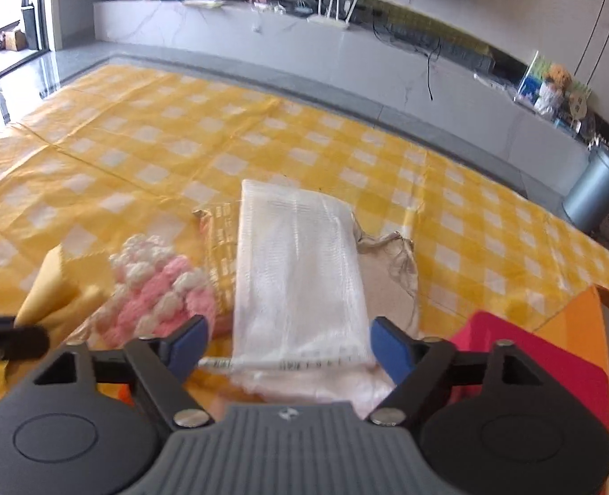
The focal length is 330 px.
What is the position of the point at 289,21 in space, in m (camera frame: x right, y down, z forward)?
(-0.063, -1.083, 1.346)

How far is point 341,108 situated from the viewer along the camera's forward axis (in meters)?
1.387

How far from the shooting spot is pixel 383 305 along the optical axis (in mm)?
231

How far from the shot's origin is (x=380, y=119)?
139.3 centimetres

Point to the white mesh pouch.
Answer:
(296, 263)

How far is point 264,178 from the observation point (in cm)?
34.8

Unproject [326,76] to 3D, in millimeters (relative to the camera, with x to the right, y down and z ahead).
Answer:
(113, -837, 1493)

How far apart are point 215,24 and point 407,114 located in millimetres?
1111

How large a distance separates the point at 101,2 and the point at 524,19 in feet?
8.297

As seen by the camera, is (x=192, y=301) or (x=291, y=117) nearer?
(x=192, y=301)

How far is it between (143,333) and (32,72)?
2311 mm

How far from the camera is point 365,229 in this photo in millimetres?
325

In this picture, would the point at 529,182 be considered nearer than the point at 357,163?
No

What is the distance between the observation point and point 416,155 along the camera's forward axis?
444 millimetres

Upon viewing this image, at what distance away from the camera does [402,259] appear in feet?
0.912

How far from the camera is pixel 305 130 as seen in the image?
0.427 metres

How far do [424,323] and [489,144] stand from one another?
1509 mm

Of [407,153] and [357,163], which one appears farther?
[407,153]
